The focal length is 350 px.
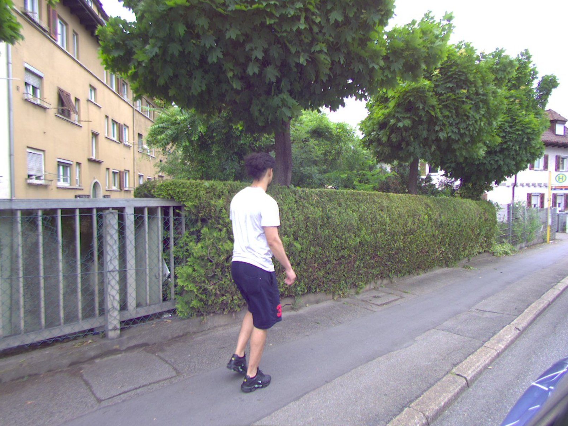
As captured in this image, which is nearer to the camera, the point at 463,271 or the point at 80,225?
the point at 80,225

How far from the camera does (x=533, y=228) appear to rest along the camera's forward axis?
15569 mm

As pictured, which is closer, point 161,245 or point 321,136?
point 161,245

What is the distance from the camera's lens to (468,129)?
7.15 meters

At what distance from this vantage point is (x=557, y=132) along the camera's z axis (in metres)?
29.2

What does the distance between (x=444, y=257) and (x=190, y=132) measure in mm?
9318

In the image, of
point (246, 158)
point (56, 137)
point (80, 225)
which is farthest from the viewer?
point (56, 137)

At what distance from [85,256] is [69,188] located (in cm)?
1477

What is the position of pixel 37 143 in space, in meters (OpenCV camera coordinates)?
(-9.46, -2.55, 12.92)

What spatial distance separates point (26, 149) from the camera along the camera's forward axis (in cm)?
1223

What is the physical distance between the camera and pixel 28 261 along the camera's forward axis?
275cm

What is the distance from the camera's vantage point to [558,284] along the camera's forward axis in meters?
7.26

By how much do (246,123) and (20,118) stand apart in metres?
11.7

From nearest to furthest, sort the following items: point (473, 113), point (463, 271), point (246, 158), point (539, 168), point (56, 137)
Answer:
point (246, 158) → point (473, 113) → point (463, 271) → point (56, 137) → point (539, 168)

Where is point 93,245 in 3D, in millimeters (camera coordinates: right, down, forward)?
(-1711, 278, 3056)

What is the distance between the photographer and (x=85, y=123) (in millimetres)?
16972

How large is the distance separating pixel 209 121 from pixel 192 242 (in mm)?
2108

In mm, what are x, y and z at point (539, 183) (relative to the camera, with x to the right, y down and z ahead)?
(19376, -2148, 28184)

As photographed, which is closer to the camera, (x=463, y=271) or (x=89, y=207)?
(x=89, y=207)

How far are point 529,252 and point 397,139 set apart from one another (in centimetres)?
824

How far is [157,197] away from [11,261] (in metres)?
1.28

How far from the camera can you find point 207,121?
5.01 m

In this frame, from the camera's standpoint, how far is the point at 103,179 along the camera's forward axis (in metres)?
19.4
